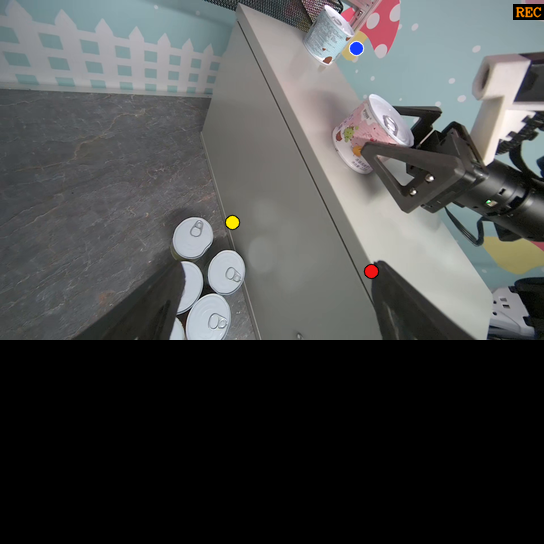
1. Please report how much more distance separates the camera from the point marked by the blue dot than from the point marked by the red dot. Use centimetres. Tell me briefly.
Approximately 57.9 cm.
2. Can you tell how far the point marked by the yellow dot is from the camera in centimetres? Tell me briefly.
Depth: 44.1 cm.
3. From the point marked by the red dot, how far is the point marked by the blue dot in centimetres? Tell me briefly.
Roughly 81.8 cm in a straight line.
